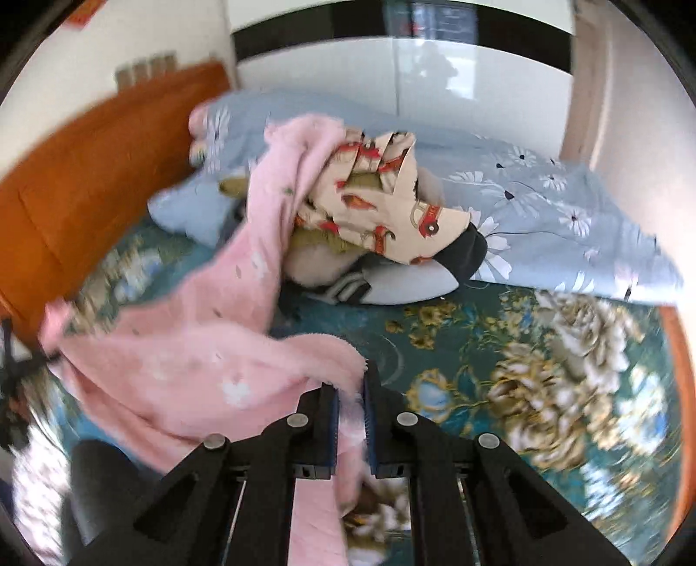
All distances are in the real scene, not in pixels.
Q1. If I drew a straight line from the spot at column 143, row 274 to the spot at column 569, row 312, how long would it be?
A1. About 42.2 in.

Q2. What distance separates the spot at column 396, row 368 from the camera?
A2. About 15.3 in.

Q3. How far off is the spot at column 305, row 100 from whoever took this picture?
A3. About 31.3 in.

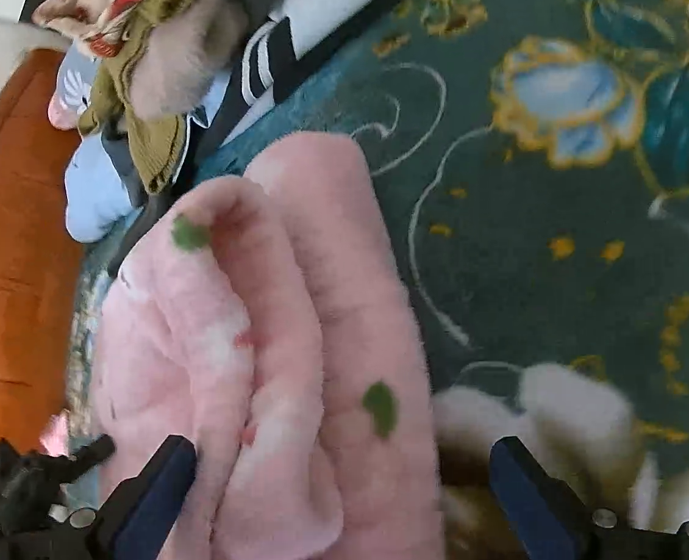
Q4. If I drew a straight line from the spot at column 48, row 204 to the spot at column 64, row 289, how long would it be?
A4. About 11.3 in.

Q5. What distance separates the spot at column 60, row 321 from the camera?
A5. About 34.1 in.

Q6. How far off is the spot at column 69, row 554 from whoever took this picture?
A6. About 1.7 in.

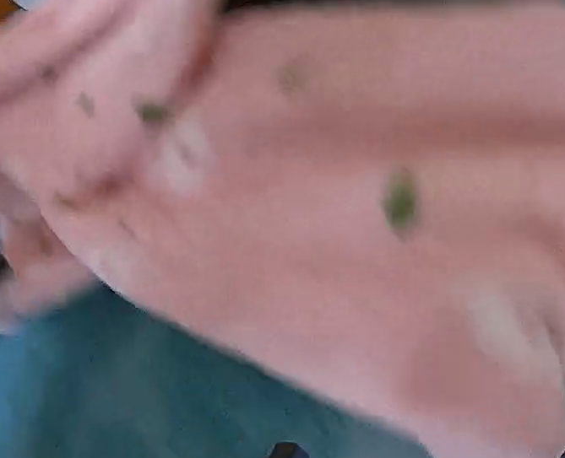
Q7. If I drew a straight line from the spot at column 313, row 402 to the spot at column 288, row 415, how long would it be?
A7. About 0.5 in.

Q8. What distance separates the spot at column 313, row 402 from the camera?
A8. About 8.6 in.

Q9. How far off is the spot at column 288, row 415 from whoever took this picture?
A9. About 8.7 in.

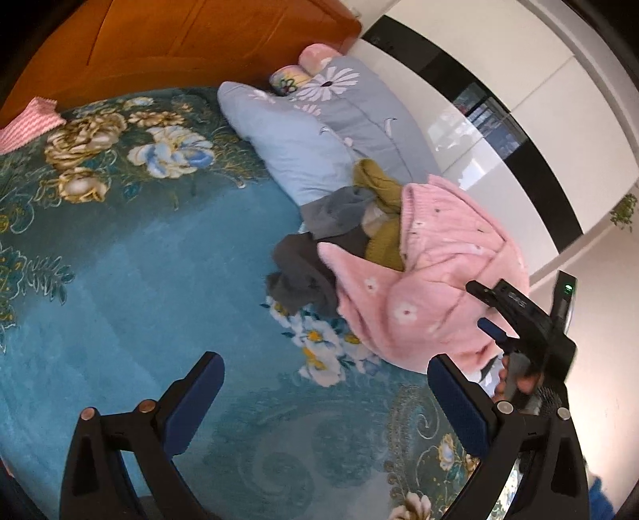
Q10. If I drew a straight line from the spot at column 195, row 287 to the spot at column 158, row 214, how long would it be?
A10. About 5.6 in.

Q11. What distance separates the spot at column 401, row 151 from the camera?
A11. About 31.4 in.

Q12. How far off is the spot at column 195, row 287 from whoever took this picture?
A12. About 11.9 in.

